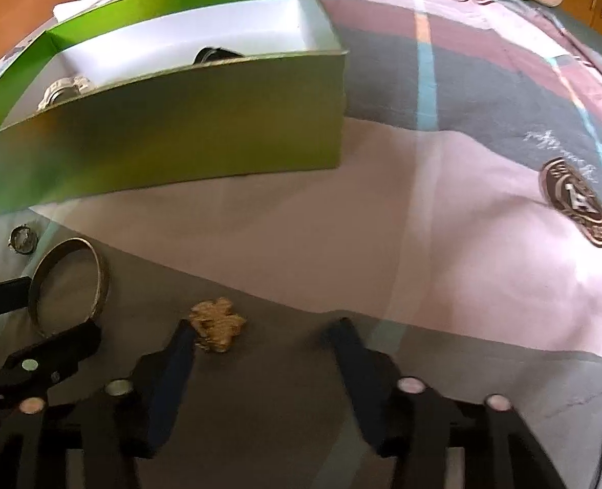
The camera is separated from the point at (330, 444) by 10.7cm.
The point at (301, 443) is at a depth of 10.8cm.
The camera sees the point at (358, 310) at a depth of 13.4cm.
Along the camera's viewing axis, the point at (124, 216) is 15.9cm out.
The camera is separated from the point at (212, 309) by 12.8cm.
